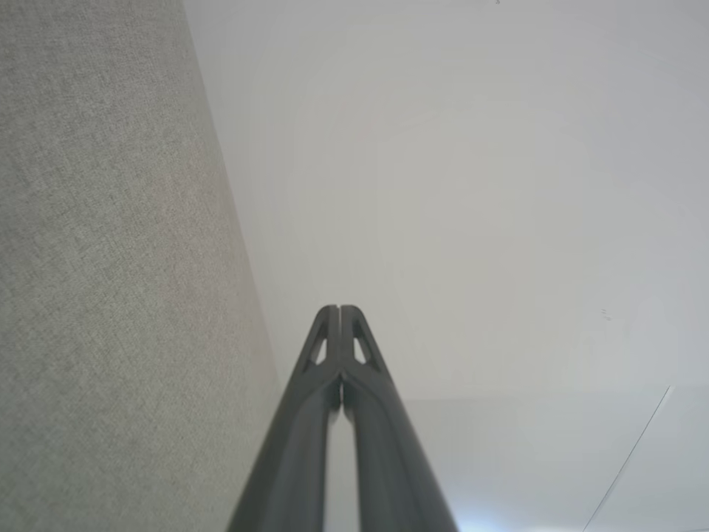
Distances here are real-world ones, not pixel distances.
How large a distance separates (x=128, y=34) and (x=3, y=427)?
23.2 centimetres

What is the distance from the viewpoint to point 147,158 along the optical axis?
232 millimetres

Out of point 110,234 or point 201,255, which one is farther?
point 201,255

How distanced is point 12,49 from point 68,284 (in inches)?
4.09

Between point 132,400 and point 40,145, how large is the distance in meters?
0.14

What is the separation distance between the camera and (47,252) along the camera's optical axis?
153 millimetres

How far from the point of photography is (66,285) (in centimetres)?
16.3

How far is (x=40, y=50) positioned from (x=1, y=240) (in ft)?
0.30

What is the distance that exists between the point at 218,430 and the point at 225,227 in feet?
0.63

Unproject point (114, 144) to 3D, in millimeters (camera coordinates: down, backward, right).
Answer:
(-70, -199, -138)

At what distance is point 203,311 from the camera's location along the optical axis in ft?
0.97

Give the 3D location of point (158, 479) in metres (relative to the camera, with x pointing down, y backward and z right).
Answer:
(0.136, -0.225, -0.124)

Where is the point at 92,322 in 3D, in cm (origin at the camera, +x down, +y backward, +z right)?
(2.9, -17.7, -13.2)

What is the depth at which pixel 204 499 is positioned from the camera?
28.2 centimetres

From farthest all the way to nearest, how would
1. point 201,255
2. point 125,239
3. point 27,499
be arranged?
point 201,255 → point 125,239 → point 27,499

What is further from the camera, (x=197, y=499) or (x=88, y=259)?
(x=197, y=499)

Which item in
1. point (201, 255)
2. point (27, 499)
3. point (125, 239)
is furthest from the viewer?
point (201, 255)

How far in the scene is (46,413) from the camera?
0.492 ft

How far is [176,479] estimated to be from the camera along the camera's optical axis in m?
0.25

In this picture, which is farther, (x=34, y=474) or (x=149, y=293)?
(x=149, y=293)

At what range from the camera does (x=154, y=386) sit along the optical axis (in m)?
0.23

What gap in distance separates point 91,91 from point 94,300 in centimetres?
11.3

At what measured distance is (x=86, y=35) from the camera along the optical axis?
180 mm
